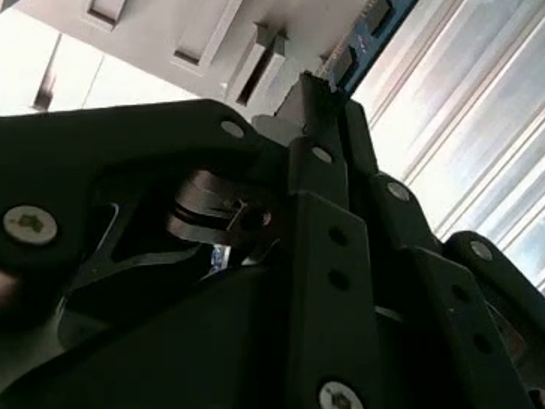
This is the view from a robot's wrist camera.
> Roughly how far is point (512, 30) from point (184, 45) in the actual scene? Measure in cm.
16.1 cm
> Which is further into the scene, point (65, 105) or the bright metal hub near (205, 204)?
point (65, 105)
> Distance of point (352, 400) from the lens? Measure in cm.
7.1 cm
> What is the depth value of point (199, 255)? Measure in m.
0.119 m
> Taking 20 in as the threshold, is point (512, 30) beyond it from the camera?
no
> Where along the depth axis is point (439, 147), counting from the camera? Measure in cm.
32.6 cm
